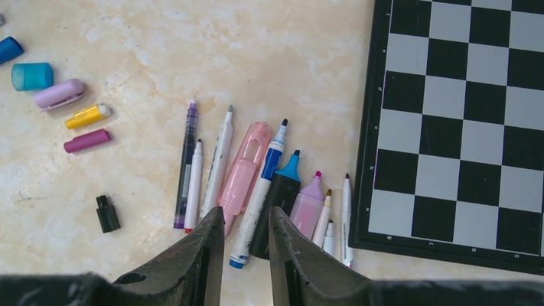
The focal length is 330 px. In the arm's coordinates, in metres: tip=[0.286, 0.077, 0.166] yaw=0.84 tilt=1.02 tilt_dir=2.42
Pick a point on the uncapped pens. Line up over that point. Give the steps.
Uncapped pens: pixel (245, 171)
Going straight down, the gripper lands at: (250, 217)
Offset right in the image: about -0.006 m
Offset up in the image: about 0.039 m
Image right, in the arm's axes = (cos(yaw), sin(yaw)) = (cos(0.84), sin(0.84)) = (0.667, 0.745)
Image up, in the arm's axes = (-sin(yaw), cos(yaw)) = (-0.745, 0.667)
Move = offset right * image right + offset up * image up = -0.006 * (0.667, 0.745) + 0.039 * (-0.745, 0.667) = (-0.033, 0.022) m
Target = tip + move = (0.286, 0.077) + (-0.033, 0.022) = (0.253, 0.099) m
Length of the move = sqrt((-0.033)^2 + 0.022^2) = 0.040 m
Lined up before the move (within 0.02 m)? 0.040 >= 0.02, so no
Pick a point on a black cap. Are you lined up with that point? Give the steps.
Black cap: pixel (107, 213)
Going straight down, the gripper lands at: (250, 217)
Offset right in the image: about -0.127 m
Offset up in the image: about 0.001 m
Image right, in the arm's axes = (cos(yaw), sin(yaw)) = (cos(0.84), sin(0.84)) = (0.667, 0.745)
Image up, in the arm's axes = (-sin(yaw), cos(yaw)) = (-0.745, 0.667)
Move = offset right * image right + offset up * image up = -0.127 * (0.667, 0.745) + 0.001 * (-0.745, 0.667) = (-0.085, -0.094) m
Target = tip + move = (0.286, 0.077) + (-0.085, -0.094) = (0.201, -0.017) m
Length of the move = sqrt((-0.085)^2 + (-0.094)^2) = 0.127 m
Lined up (within 0.02 m)? 0.127 >= 0.02, so no
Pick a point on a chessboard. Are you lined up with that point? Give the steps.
Chessboard: pixel (481, 113)
Going straight down, the gripper lands at: (250, 217)
Offset right in the image: about 0.202 m
Offset up in the image: about 0.090 m
Image right, in the arm's axes = (cos(yaw), sin(yaw)) = (cos(0.84), sin(0.84)) = (0.667, 0.745)
Image up, in the arm's axes = (-sin(yaw), cos(yaw)) = (-0.745, 0.667)
Move = offset right * image right + offset up * image up = 0.202 * (0.667, 0.745) + 0.090 * (-0.745, 0.667) = (0.068, 0.211) m
Target = tip + move = (0.286, 0.077) + (0.068, 0.211) = (0.354, 0.288) m
Length of the move = sqrt(0.068^2 + 0.211^2) = 0.222 m
Lined up (within 0.02 m)? 0.222 >= 0.02, so no
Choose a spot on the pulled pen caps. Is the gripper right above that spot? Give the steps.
Pulled pen caps: pixel (32, 76)
Going straight down, the gripper lands at: (250, 217)
Offset right in the image: about -0.207 m
Offset up in the image: about 0.129 m
Image right, in the arm's axes = (cos(yaw), sin(yaw)) = (cos(0.84), sin(0.84)) = (0.667, 0.745)
Image up, in the arm's axes = (-sin(yaw), cos(yaw)) = (-0.745, 0.667)
Move = offset right * image right + offset up * image up = -0.207 * (0.667, 0.745) + 0.129 * (-0.745, 0.667) = (-0.234, -0.068) m
Target = tip + move = (0.286, 0.077) + (-0.234, -0.068) = (0.052, 0.009) m
Length of the move = sqrt((-0.234)^2 + (-0.068)^2) = 0.244 m
Lined up (within 0.02 m)? 0.244 >= 0.02, so no
